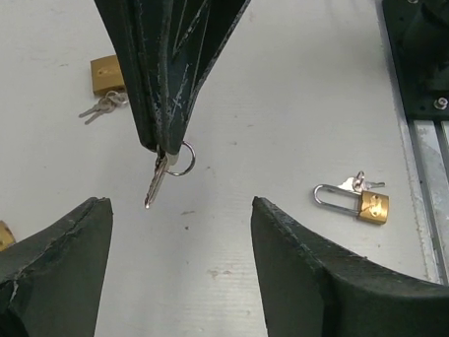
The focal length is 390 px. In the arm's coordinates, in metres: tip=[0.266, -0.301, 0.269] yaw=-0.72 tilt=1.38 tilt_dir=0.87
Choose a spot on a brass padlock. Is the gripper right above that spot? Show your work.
Brass padlock: pixel (372, 210)
Spot straight below the gripper: (206, 305)
Offset right in the picture ≈ 0.168 m
Offset up in the picture ≈ 0.087 m
Picture right, in the arm's axes = (cos(yaw), sin(yaw)) = (cos(-0.72), sin(-0.72)) = (0.752, -0.659)
Picture up, in the arm's axes = (-sin(yaw), cos(yaw)) = (0.659, 0.752)
Move = offset right × picture right + offset up × picture up = 0.168 × (0.752, -0.659) + 0.087 × (0.659, 0.752) = (0.184, -0.045) m
New position = tip + move = (0.266, -0.301) + (0.184, -0.045) = (0.450, -0.346) m
Length of the move = √(0.184² + (-0.045)²) = 0.189 m
Lined up (within 0.02 m)? 0.189 ≥ 0.02, so no
